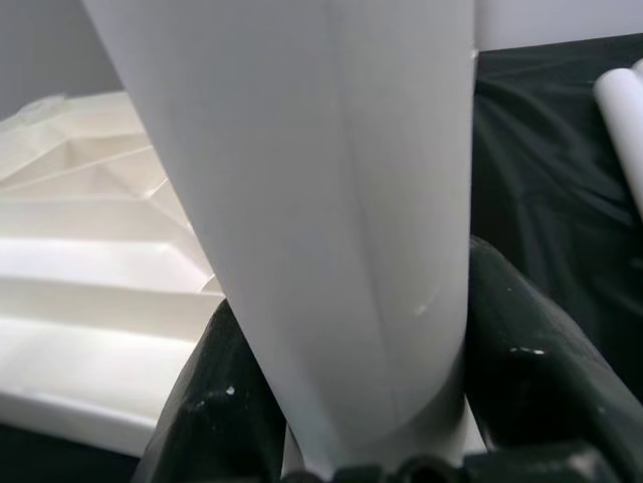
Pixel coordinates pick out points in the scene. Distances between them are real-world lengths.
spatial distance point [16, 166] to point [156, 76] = 28.3 cm
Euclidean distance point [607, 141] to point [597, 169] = 7.0 cm
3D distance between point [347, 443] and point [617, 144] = 37.7 cm
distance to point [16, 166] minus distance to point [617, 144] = -6.7 cm
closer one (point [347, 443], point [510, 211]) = point [347, 443]
